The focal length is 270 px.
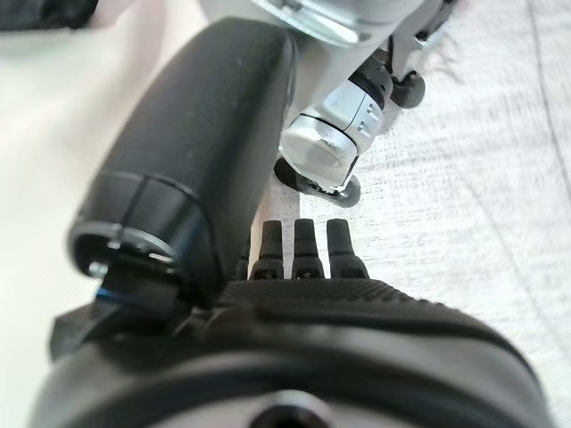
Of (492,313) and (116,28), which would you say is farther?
(492,313)

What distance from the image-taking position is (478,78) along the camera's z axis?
0.544m

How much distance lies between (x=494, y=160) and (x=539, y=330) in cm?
31.7

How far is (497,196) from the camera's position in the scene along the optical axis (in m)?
0.510

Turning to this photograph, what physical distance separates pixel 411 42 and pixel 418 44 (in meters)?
0.012

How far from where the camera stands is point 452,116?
54.7 centimetres

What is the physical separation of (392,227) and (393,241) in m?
0.027

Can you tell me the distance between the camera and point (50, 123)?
285 mm

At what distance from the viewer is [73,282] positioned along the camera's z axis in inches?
10.52

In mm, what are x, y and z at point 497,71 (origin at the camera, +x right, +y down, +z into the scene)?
(468, -279, 536)

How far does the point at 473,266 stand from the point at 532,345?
0.540 feet

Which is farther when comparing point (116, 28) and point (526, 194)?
point (526, 194)

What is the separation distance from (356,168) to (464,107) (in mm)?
238

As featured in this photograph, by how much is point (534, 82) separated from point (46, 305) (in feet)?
2.798

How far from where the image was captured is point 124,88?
12.35 inches

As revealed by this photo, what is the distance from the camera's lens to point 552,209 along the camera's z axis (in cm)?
48.5

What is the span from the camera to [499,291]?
491 mm

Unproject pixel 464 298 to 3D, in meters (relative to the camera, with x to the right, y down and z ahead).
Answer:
(0.375, 0.163, 0.504)

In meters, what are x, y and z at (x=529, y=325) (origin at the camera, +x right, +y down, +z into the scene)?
(0.474, 0.205, 0.474)

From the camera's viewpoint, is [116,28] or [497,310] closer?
[116,28]

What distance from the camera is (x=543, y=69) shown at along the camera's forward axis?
51.7 cm
